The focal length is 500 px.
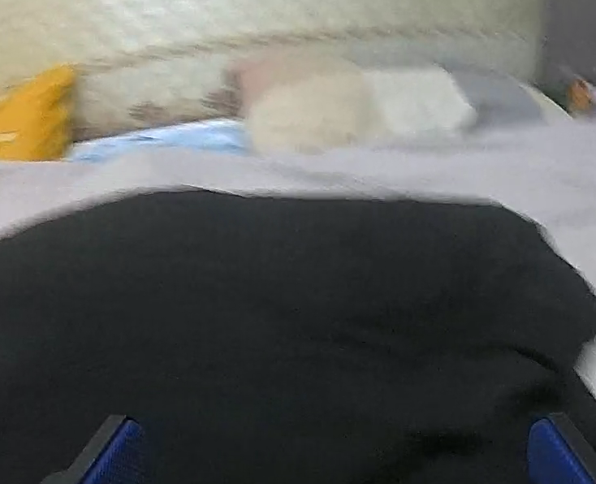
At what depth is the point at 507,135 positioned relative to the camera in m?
0.745

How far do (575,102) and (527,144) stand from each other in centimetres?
56.4

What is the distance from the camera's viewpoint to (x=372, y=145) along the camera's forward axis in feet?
2.395

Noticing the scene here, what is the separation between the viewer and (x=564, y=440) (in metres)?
0.092

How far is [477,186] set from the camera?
60.9 centimetres

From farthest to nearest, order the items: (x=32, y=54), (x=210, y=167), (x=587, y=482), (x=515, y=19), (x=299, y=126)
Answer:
(x=515, y=19)
(x=32, y=54)
(x=299, y=126)
(x=210, y=167)
(x=587, y=482)

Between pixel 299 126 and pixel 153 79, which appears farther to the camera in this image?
pixel 153 79

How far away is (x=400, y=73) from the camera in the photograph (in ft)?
2.919

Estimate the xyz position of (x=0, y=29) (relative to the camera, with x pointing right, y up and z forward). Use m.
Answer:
(-0.639, 0.458, 0.859)

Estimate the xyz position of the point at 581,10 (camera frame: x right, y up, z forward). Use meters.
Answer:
(0.746, 0.642, 1.089)

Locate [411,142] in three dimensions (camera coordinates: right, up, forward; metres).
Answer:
(0.169, 0.152, 0.736)

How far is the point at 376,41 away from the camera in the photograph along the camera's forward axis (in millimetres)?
1032

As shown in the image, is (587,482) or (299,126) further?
(299,126)

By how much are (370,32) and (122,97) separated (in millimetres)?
549

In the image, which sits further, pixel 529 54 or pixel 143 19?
pixel 529 54

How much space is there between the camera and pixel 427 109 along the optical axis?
2.728 feet

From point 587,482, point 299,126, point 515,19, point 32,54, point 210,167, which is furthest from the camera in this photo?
point 515,19

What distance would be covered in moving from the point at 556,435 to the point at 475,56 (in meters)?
1.156

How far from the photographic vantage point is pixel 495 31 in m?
1.063

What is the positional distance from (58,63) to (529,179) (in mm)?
920

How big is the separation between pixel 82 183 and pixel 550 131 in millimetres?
741

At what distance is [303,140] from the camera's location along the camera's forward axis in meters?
0.788

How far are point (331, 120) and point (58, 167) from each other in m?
0.444
